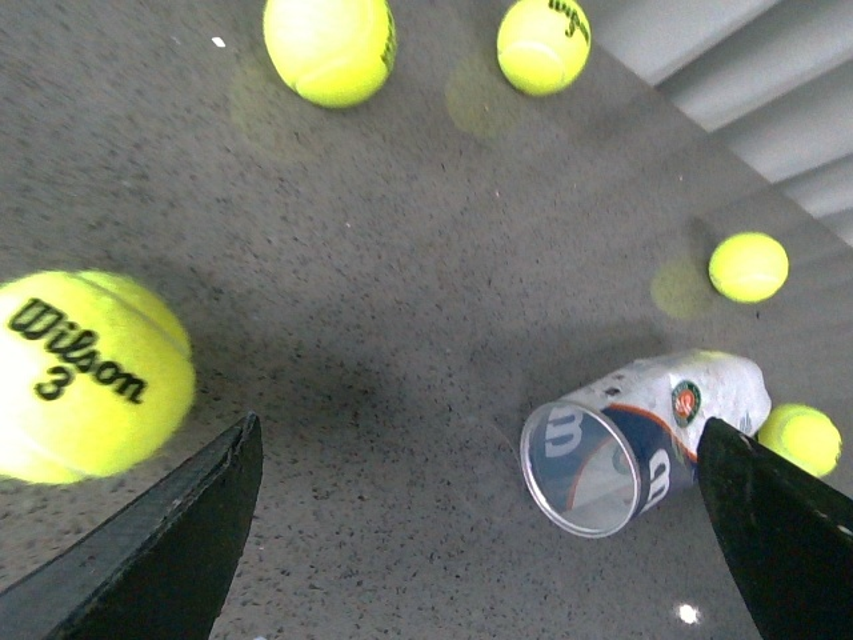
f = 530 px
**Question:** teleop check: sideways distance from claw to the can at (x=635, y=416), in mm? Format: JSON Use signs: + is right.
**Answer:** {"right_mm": 102}

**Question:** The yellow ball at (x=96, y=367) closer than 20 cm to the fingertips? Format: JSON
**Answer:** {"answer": true}

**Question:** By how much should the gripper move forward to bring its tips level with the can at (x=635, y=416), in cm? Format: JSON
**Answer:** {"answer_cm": 14.2}

